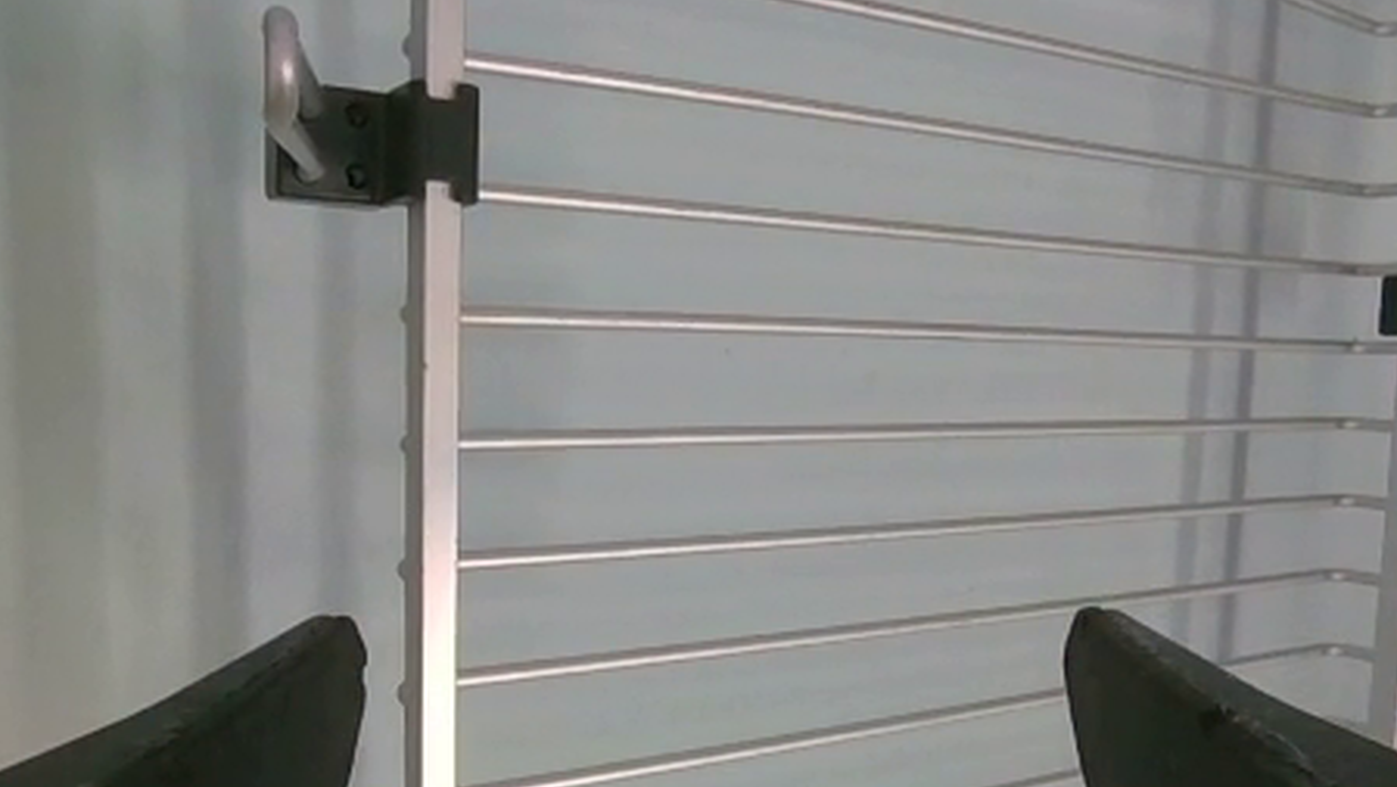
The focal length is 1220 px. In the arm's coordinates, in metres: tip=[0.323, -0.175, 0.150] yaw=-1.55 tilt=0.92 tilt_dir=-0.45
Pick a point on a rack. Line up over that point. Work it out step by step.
Rack: pixel (919, 281)
Spot straight below the gripper: (396, 523)
Offset right in the image ≈ 0.146 m
Offset up in the image ≈ 0.058 m
Image right, in the arm's axes = (cos(yaw), sin(yaw)) = (cos(-1.55), sin(-1.55)) = (0.021, -1.000)
Image up, in the arm's axes = (-sin(yaw), cos(yaw)) = (1.000, 0.021)
Move = offset right · image right + offset up · image up = 0.146 · (0.021, -1.000) + 0.058 · (1.000, 0.021) = (0.061, -0.145) m
New position = tip + move = (0.323, -0.175) + (0.061, -0.145) = (0.384, -0.320) m
Distance to move = √(0.061² + (-0.145)²) = 0.157 m
Lined up to begin with (within 0.02 m)? 0.157 ≥ 0.02, so no
